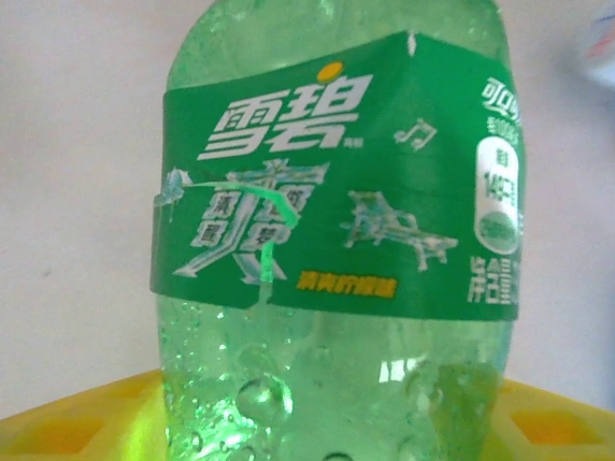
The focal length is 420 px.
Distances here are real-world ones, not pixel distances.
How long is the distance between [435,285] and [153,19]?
0.123 meters

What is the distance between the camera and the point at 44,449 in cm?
6.5

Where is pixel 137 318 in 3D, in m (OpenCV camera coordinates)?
(-0.049, 0.026, 0.121)

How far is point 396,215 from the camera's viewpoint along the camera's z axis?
56 mm

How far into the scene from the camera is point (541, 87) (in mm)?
156

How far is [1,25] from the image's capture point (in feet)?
0.401

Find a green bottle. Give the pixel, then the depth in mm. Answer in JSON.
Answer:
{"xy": [333, 212], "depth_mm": 57}

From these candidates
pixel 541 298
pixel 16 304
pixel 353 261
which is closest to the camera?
pixel 353 261

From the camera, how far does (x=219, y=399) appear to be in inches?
2.71

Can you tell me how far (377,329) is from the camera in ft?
0.199

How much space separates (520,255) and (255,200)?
11.9 cm

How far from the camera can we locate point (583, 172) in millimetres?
156

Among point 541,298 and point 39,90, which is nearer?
point 39,90

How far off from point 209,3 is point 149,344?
0.108 meters

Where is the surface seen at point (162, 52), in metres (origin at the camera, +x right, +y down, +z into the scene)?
(-0.045, -0.056, 0.130)

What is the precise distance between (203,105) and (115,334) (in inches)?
3.13

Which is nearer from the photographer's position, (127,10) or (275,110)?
(275,110)

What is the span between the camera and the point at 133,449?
0.070 meters
